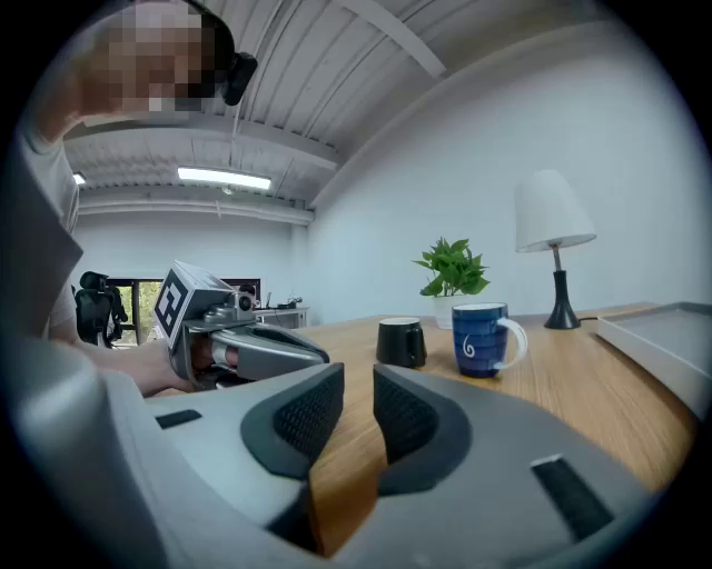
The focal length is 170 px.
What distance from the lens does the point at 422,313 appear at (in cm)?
124.2

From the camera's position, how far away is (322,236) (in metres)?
2.583

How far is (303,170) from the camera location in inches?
91.79

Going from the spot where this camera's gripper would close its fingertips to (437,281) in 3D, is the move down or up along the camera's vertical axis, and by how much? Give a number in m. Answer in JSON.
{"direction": "up", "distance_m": 0.054}

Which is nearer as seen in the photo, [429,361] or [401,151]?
[429,361]

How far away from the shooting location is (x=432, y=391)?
0.068 m

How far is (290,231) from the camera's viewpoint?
314.4cm

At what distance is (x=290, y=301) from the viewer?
2431mm

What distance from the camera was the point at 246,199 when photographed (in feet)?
8.001

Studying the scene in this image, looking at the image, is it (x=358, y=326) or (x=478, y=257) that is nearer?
(x=478, y=257)

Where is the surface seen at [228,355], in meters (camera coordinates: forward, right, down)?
(0.118, -0.112, 0.063)

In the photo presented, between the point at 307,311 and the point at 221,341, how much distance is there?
255.9 centimetres

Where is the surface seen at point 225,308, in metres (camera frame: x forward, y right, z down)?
(0.150, -0.140, 0.028)

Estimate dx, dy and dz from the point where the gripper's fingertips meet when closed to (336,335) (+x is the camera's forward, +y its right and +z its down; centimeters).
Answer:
(42.6, -6.2, 12.1)

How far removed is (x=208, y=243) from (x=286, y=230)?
143.6 centimetres

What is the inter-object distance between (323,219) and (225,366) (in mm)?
2706

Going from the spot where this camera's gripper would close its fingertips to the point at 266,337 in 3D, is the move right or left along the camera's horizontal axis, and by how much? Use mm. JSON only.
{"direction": "left", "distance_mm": 93}

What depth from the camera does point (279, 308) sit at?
2.289 m

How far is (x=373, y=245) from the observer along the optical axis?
1666mm

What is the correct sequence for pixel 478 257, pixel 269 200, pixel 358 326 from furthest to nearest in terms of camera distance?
pixel 269 200 → pixel 358 326 → pixel 478 257

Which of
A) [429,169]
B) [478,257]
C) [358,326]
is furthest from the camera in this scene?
[429,169]

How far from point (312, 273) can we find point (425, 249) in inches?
83.52

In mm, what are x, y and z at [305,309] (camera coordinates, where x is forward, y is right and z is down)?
(2473, -795, 421)

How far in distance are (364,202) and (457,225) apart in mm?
1088

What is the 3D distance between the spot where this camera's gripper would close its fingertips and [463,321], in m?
0.162

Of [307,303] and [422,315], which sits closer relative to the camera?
[422,315]

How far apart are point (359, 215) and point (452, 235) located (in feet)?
3.569
